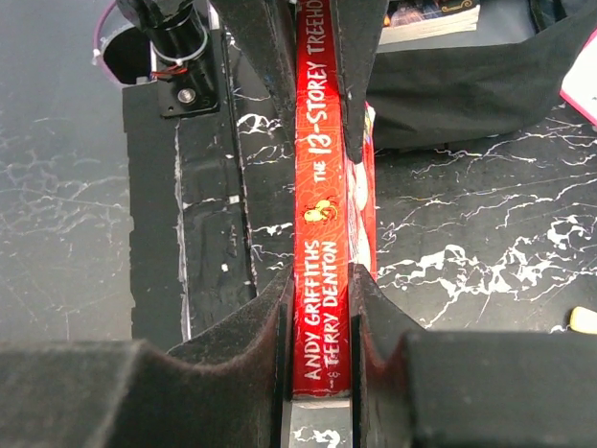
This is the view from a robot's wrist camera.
Query: how much to nudge the hand left or right for the bag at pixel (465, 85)
Answer in mm.
Result: right by 118
Query: how much further does the gripper need to advance to be level with the bag
Answer in mm. Just the number.
Result: 247
